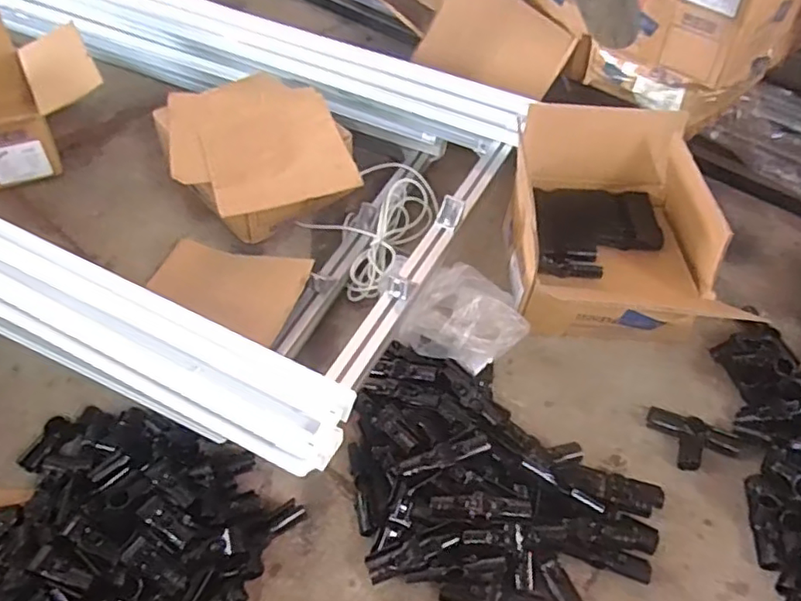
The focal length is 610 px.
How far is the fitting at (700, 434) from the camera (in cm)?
91.0
